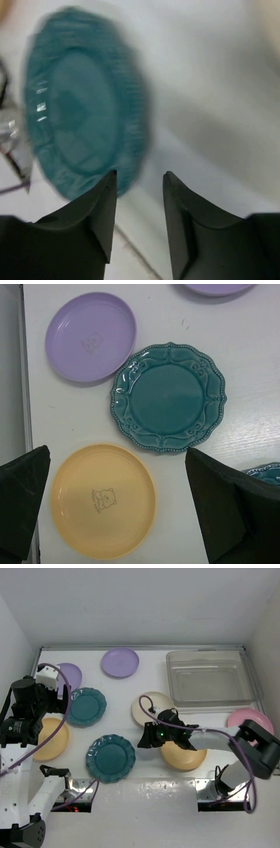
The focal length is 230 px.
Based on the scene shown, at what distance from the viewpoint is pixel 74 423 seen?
17.96 inches

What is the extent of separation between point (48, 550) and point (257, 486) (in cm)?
45.7

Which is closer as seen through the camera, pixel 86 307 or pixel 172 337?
pixel 172 337

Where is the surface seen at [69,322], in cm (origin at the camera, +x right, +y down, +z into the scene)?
(-15.4, -22.3, 49.0)

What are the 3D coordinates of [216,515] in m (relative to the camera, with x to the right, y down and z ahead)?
(0.033, 0.040, 0.100)

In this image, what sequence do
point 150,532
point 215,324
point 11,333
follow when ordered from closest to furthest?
point 150,532 < point 215,324 < point 11,333

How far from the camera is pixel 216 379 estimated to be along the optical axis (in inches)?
15.95

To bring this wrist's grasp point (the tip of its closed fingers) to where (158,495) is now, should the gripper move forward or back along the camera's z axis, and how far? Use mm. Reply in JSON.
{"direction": "forward", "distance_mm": 257}

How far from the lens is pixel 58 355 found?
48.0cm

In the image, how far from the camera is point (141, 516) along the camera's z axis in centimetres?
40.1

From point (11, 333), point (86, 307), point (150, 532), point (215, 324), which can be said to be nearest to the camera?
point (150, 532)

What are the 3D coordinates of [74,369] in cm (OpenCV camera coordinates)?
(-13.6, -11.2, 46.9)

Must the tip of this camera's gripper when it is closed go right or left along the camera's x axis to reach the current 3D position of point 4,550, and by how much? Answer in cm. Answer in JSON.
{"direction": "left", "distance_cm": 4.2}

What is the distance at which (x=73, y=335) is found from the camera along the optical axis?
1.592 ft

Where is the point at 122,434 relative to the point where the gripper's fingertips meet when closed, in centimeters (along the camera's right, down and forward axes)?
(-1.9, 0.2, 28.6)

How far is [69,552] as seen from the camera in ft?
1.360

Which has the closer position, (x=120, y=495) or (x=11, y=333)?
(x=120, y=495)

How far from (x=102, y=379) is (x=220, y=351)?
23.4cm

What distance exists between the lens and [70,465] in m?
0.430

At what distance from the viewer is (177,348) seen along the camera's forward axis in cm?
42.5

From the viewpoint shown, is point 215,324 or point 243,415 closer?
point 243,415

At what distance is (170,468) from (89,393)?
0.712 feet

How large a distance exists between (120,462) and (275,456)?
0.263m

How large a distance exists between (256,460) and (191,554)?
0.190 meters

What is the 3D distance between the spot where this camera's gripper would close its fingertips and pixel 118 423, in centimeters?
27.0

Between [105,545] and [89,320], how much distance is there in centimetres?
44.7

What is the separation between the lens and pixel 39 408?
1.562ft
